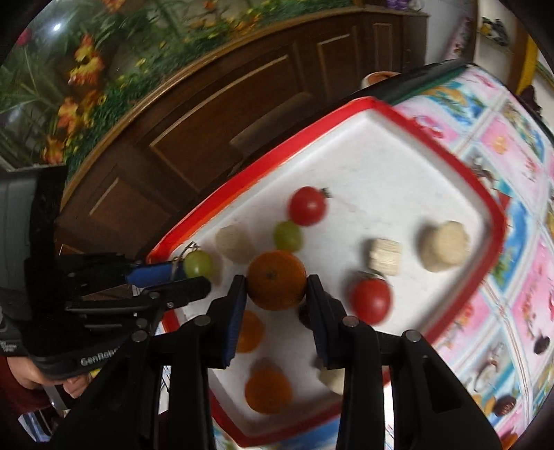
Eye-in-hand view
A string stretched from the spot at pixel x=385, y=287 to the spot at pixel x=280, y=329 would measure 8 cm.
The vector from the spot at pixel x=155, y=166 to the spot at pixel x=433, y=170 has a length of 87 cm.
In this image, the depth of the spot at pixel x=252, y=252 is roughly 18 cm.
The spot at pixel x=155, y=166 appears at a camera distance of 73 cm.
